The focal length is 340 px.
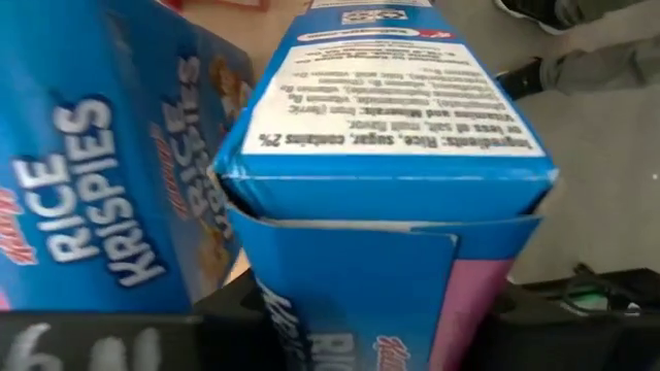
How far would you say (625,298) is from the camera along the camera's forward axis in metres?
0.371

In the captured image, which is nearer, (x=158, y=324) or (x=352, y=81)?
(x=158, y=324)

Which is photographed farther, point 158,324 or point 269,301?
point 269,301

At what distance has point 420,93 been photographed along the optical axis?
62mm

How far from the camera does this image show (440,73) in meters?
0.068

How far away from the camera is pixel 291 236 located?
51 mm

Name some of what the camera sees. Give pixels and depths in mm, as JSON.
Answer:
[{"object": "blue carton", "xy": [392, 134], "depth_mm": 53}]

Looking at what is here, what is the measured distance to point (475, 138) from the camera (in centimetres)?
5.2

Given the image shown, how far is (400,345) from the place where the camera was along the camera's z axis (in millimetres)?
65

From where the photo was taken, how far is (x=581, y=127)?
92.0 centimetres

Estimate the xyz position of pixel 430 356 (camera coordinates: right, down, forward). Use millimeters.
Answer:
(20, 33, 66)

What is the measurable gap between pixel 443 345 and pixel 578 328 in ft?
0.093

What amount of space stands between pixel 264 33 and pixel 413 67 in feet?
0.896

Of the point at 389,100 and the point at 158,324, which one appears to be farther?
the point at 389,100

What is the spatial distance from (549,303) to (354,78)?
0.057 m

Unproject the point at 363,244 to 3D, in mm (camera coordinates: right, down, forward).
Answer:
(5, 9, 51)

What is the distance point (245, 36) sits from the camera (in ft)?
0.994
